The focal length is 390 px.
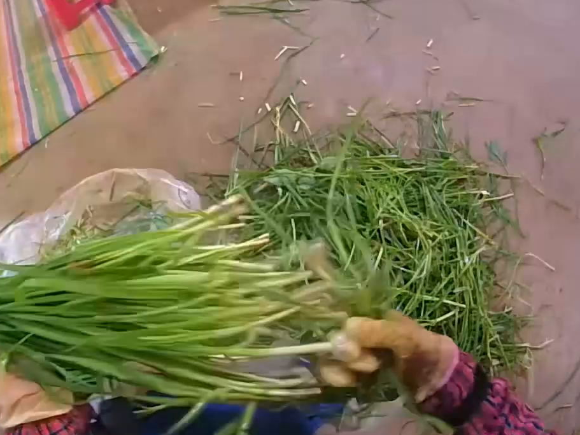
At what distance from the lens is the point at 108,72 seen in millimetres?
1148

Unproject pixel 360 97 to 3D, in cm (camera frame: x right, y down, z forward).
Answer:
(20.7, -32.1, 103.3)

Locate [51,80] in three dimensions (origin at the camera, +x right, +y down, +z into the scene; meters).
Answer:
(-0.838, -0.535, 1.190)

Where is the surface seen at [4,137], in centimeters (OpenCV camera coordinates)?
(-99.1, -31.3, 110.7)

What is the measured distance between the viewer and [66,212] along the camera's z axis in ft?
2.86

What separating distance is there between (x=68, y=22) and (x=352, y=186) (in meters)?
1.36

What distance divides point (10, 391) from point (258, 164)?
806 mm

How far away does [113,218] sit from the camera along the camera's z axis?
0.93 meters

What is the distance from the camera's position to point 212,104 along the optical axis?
1.07 metres

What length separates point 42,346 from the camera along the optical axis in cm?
23.6

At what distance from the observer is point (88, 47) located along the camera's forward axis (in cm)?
121.3

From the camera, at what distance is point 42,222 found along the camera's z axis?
88.5 centimetres

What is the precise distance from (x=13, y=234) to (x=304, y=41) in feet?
3.38

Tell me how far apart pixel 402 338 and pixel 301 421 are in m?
0.18

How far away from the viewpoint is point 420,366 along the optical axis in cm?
32.2

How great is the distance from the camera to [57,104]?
112.5 cm
